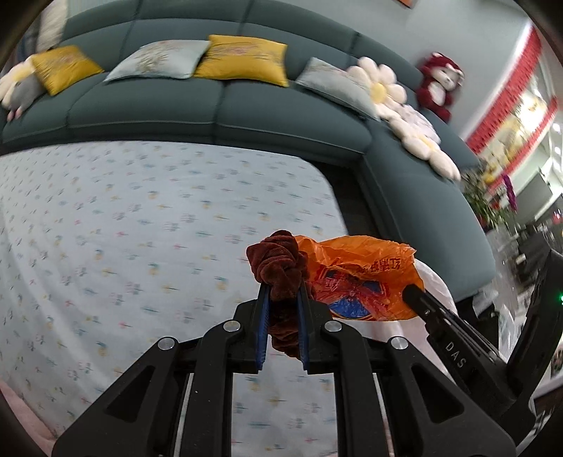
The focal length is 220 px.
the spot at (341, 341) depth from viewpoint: 67 mm
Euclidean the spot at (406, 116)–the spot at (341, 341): 1603 mm
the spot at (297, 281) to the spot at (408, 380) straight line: 73 mm
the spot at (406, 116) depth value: 1165 mm
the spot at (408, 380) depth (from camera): 45 mm
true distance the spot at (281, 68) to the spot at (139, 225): 959 mm
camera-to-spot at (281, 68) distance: 826 mm
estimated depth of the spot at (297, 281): 109 mm
